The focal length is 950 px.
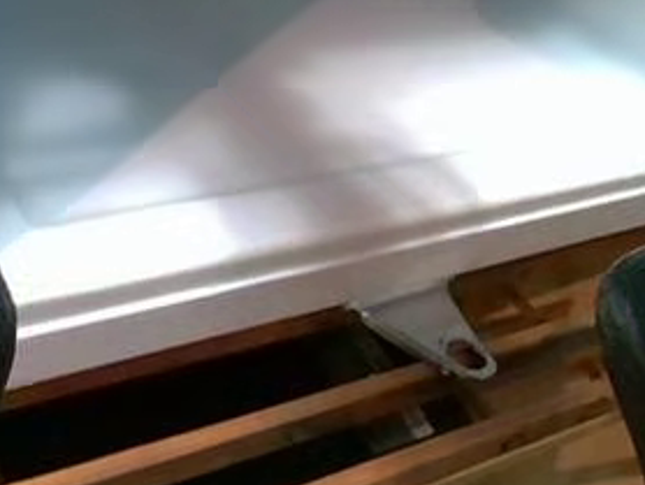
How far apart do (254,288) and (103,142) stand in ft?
0.246

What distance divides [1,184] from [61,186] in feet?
0.062

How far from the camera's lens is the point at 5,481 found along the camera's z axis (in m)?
0.262

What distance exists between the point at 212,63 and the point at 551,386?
179 mm

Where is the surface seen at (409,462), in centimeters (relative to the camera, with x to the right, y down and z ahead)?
(2.5, 6.6, 28.9)

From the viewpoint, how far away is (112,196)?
0.295 metres

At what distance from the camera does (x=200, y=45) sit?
1.285 ft

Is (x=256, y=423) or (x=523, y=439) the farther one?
(x=523, y=439)

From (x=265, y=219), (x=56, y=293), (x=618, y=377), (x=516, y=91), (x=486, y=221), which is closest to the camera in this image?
(x=618, y=377)

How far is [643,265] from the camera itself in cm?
10.3

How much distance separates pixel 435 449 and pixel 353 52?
19.3cm

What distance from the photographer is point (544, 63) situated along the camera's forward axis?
0.456 metres

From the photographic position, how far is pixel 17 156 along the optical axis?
298 millimetres

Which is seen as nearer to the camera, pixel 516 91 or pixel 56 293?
pixel 56 293

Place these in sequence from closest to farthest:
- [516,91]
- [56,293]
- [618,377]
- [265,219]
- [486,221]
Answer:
[618,377] < [56,293] < [265,219] < [486,221] < [516,91]

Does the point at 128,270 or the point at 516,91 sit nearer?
the point at 128,270

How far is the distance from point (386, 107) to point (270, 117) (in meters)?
0.055

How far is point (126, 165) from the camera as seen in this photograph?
1.017 feet

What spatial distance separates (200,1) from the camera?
0.423m

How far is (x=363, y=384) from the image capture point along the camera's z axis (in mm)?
307

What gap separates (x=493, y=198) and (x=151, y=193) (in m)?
0.129

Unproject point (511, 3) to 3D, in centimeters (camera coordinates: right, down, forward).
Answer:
(9.7, -12.4, 49.5)

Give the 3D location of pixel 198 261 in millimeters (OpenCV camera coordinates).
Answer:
(-38, 6, 283)
